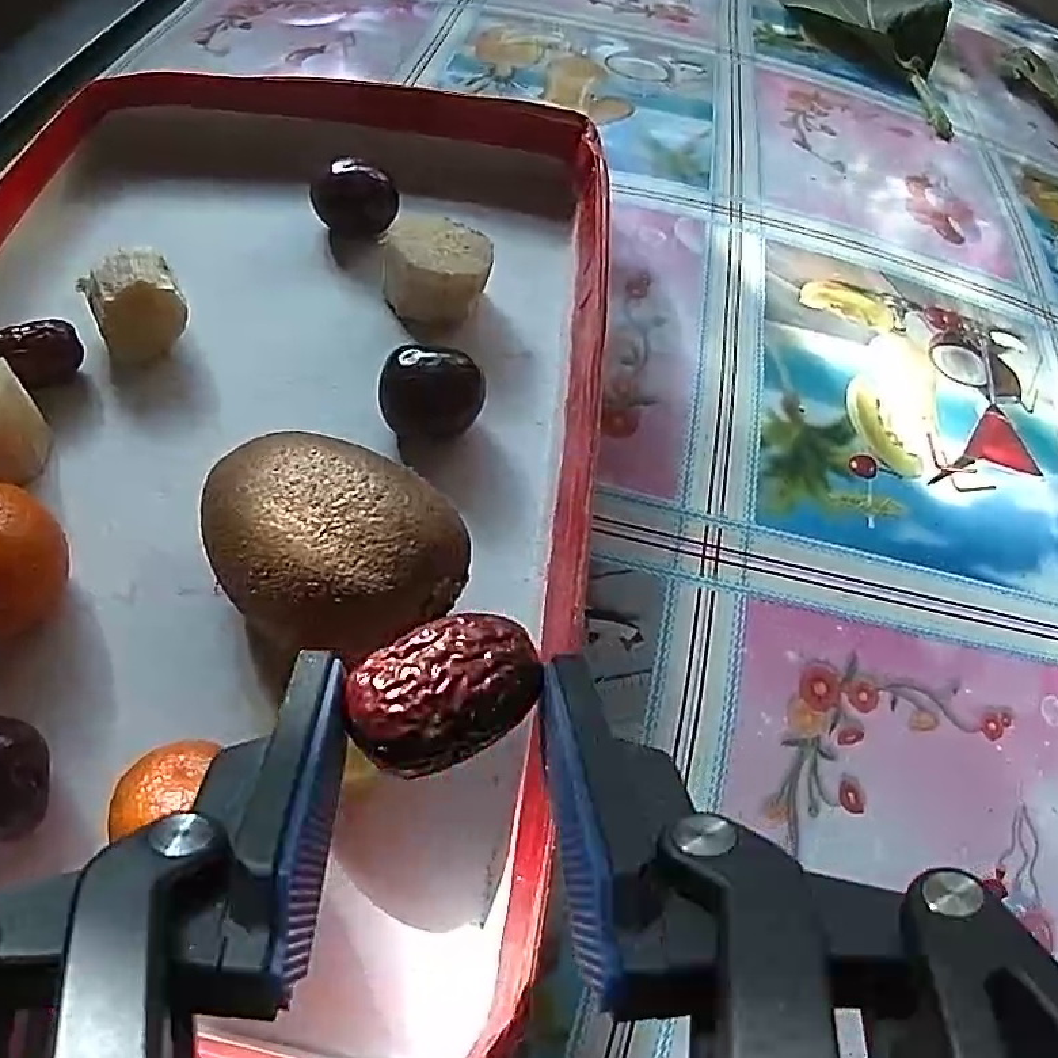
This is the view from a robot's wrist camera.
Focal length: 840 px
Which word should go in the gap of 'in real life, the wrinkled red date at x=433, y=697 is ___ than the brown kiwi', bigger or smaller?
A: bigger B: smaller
B
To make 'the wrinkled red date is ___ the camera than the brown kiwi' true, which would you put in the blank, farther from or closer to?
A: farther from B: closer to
B
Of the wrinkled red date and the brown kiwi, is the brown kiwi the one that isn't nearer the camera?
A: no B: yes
B
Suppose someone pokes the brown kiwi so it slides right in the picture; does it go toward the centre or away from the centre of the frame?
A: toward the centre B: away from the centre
A
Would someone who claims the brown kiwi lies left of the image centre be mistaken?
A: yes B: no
B
